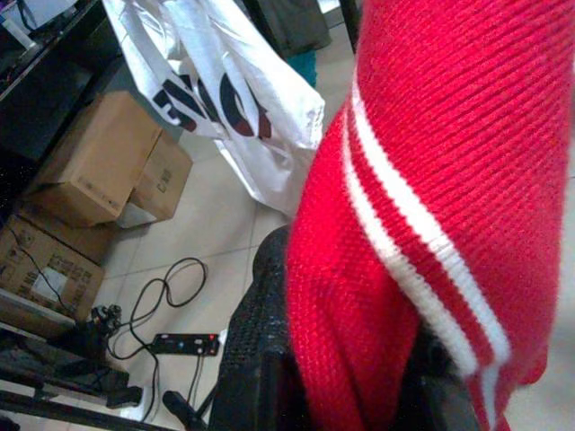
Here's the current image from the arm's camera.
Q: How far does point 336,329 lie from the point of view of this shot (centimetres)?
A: Approximately 5.3 centimetres
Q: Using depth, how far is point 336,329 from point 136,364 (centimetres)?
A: Approximately 112.5 centimetres
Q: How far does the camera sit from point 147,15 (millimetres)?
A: Approximately 536 millimetres
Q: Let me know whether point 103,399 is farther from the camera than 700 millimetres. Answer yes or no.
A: Yes
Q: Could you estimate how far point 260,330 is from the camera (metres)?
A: Approximately 0.061 metres
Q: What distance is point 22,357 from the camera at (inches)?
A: Approximately 33.1 inches
